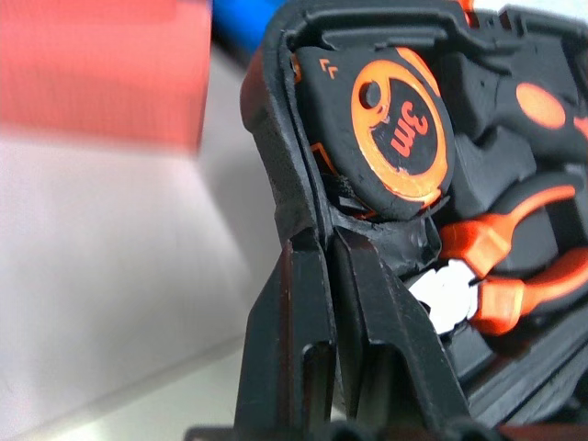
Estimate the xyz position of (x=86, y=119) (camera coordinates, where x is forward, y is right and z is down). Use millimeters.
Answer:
(172, -98, -49)

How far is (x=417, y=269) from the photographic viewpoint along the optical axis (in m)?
0.12

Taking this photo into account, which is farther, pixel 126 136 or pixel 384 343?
pixel 126 136

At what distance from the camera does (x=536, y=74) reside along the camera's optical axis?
15.6cm

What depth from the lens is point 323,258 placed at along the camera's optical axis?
7.9cm

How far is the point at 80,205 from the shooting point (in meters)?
0.17

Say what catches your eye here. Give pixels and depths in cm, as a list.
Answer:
- orange-handled pliers (499, 304): 12.7 cm
- orange-faced tape measure (399, 138): 11.0 cm

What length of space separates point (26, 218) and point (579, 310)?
0.762 feet

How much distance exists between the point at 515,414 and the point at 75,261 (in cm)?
17.4

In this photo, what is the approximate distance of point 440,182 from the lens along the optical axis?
0.12m

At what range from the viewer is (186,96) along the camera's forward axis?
175 mm

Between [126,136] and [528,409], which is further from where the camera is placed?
[126,136]

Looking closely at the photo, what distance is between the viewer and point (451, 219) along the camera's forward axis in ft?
0.43

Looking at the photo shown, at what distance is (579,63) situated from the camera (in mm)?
173

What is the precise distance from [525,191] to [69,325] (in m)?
0.18

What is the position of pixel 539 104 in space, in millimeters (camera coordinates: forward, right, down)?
(151, 104, -50)

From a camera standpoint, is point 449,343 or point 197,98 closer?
point 449,343

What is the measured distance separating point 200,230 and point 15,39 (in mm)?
115
